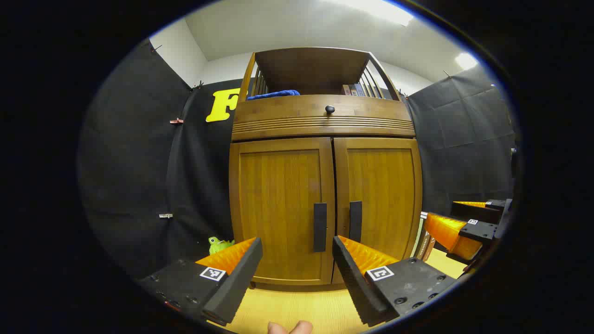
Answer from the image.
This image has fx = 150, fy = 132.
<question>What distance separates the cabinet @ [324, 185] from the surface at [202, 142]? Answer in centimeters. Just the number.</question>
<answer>87.8</answer>
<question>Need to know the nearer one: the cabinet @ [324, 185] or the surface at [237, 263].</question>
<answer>surface at [237, 263]</answer>
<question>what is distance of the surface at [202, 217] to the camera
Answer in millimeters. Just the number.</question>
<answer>798</answer>
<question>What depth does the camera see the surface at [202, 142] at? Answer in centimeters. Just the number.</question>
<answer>83.7</answer>
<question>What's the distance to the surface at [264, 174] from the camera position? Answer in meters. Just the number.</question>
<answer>0.383</answer>
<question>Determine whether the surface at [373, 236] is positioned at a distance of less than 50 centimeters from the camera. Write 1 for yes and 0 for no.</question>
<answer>1</answer>
